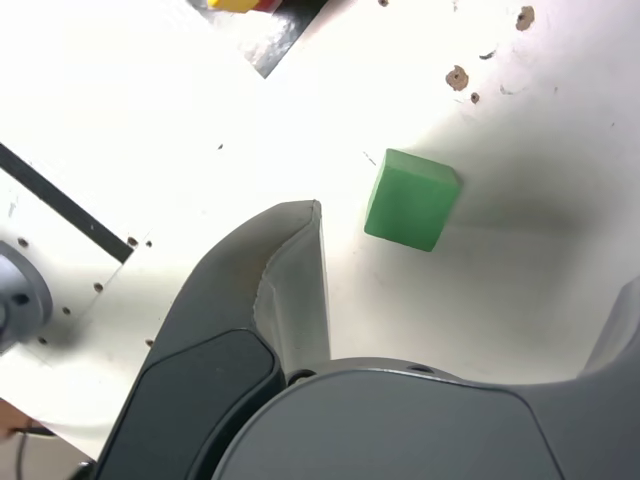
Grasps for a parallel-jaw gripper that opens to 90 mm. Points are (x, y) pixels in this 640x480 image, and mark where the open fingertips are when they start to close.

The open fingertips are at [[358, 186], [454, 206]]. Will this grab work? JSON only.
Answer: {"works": true}

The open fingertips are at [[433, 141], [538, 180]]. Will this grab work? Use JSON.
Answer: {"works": false, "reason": "slips"}

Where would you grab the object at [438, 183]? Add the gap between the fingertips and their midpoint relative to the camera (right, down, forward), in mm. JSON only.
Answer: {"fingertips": [[357, 176], [458, 207]], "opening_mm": 63, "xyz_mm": [54, -29, 231]}

